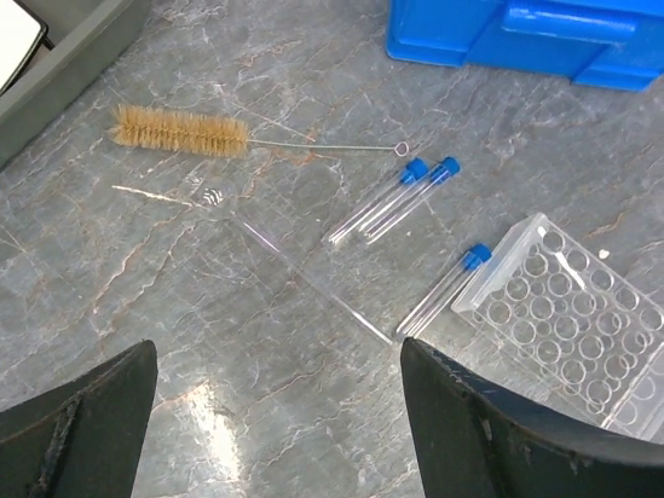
- the tan bristle brush at (146, 127) left or right of hand: Left
- lateral gap to the blue bin at (598, 42): 19.0 centimetres to the right
